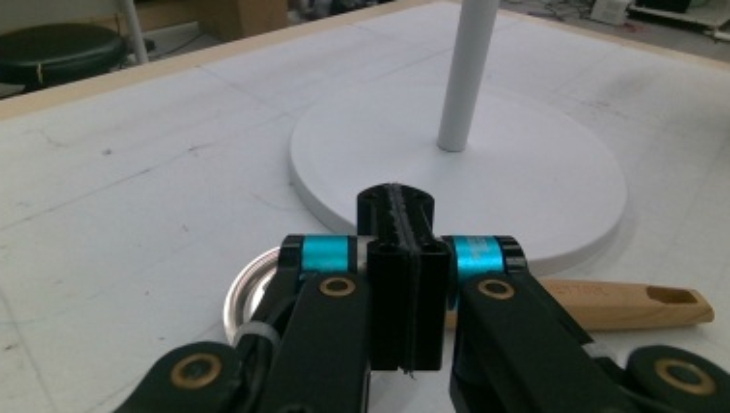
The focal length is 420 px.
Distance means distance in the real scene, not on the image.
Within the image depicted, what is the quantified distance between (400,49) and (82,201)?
1.112 ft

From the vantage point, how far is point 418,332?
0.075 meters

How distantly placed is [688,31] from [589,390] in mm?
3698

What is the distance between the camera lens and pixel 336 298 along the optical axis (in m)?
0.065

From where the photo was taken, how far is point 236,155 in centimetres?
27.3

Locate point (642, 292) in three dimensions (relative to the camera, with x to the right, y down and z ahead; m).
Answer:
(0.118, 0.037, 0.181)

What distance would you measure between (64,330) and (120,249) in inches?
1.83

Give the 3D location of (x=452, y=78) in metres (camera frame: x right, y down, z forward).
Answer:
(0.051, -0.075, 0.244)

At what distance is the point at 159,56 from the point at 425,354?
90.82 inches

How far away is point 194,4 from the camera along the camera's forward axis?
7.344 ft

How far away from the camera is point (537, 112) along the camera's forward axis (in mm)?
321

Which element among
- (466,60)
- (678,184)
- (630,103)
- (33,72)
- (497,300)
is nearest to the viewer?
(497,300)

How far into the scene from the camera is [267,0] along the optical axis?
6.734 ft

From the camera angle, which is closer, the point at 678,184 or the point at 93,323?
the point at 93,323

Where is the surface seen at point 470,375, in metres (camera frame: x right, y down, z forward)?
(0.018, 0.029, 0.072)

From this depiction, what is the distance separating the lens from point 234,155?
27.3cm

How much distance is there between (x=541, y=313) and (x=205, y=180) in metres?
0.224

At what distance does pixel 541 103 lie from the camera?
1.093 ft

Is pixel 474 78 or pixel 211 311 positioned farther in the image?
pixel 474 78

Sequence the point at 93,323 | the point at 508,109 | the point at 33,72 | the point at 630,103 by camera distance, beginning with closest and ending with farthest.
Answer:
the point at 93,323 < the point at 508,109 < the point at 630,103 < the point at 33,72

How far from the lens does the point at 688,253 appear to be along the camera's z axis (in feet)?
0.731

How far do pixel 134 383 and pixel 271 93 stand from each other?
9.99 inches

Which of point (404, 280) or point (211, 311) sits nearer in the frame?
point (404, 280)
